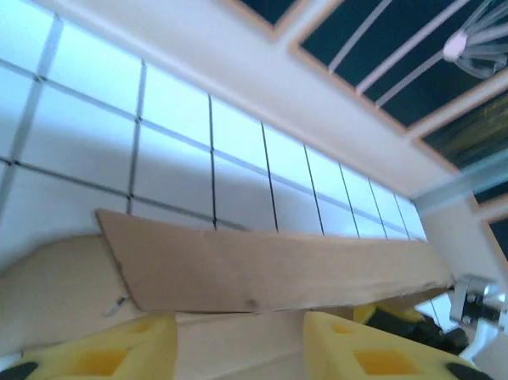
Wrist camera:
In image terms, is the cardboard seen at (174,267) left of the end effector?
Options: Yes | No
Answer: Yes
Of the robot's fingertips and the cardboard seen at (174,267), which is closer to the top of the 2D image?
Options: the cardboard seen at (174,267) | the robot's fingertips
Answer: the cardboard seen at (174,267)
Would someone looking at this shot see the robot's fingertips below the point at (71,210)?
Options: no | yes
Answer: yes
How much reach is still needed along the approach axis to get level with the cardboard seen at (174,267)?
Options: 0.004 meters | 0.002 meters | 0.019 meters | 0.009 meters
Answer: 0.019 meters
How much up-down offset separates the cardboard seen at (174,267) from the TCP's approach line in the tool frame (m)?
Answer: Up: 0.006 meters.
